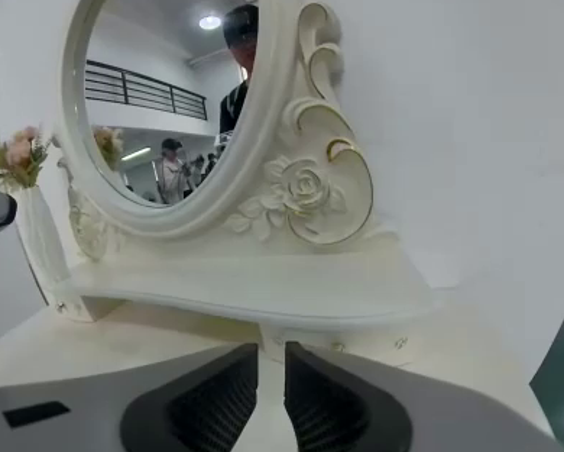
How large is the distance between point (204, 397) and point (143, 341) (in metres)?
0.327

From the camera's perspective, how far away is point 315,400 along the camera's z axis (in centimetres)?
7.7

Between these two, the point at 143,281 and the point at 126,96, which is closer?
the point at 143,281

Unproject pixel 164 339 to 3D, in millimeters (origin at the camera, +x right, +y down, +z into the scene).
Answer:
(-186, 180, 294)

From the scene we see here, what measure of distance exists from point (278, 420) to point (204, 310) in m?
0.133

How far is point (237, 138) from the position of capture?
0.267 m

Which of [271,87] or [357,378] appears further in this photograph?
[271,87]

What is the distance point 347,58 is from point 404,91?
0.086 meters

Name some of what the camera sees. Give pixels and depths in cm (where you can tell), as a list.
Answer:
- mirror (171, 68)
- low shelf (258, 286): 24.7 cm

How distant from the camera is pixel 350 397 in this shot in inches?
2.43

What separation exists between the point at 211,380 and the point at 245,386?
0.030m

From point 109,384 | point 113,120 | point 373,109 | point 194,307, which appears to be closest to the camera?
point 109,384

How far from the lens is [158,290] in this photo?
265 millimetres

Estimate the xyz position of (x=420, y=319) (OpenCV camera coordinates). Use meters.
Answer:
(0.121, 0.080, 0.163)

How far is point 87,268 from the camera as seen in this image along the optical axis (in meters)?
0.398

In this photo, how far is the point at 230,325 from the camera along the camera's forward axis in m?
0.317

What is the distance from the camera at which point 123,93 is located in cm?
338.0

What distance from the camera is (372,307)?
6.90 inches
